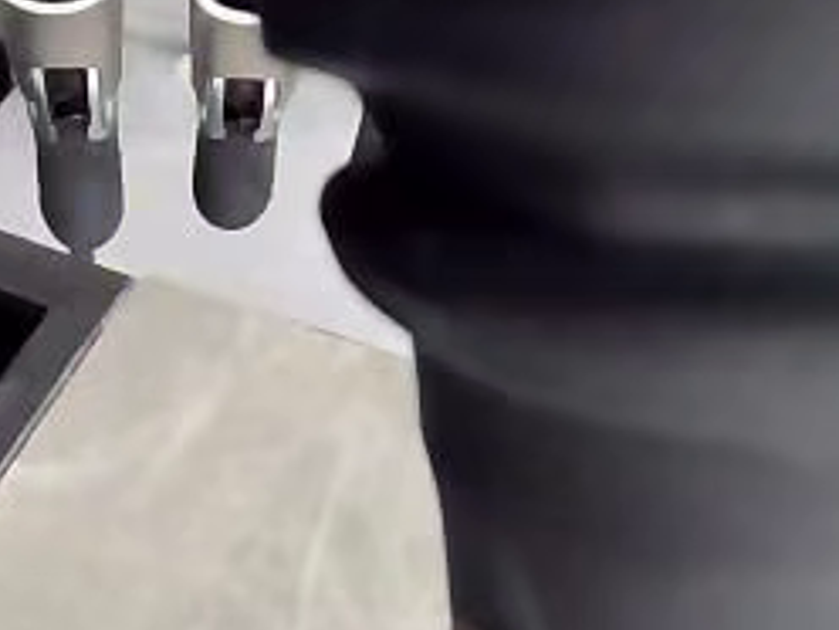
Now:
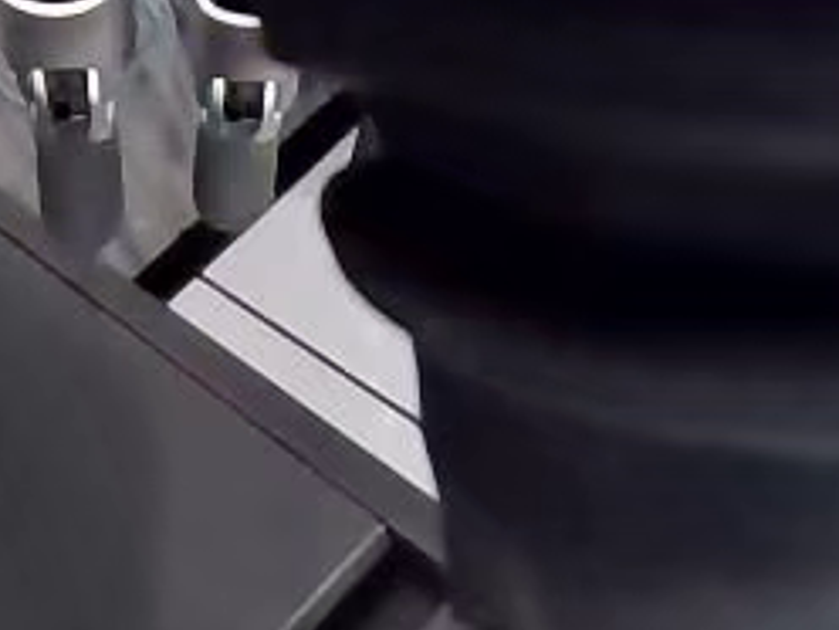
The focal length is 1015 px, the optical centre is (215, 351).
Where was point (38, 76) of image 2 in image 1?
on the gripper
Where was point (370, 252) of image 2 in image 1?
on the gripper
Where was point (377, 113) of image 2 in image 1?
on the gripper
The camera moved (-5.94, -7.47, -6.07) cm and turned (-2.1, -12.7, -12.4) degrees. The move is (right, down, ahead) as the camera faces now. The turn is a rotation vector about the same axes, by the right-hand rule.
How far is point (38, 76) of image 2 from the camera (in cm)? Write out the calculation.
Match in image 1: it moves with the camera, so can't triangulate
Depth by eye: about 15.2 cm
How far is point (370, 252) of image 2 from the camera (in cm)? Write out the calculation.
Match in image 1: it moves with the camera, so can't triangulate
Depth by eye: about 6.7 cm
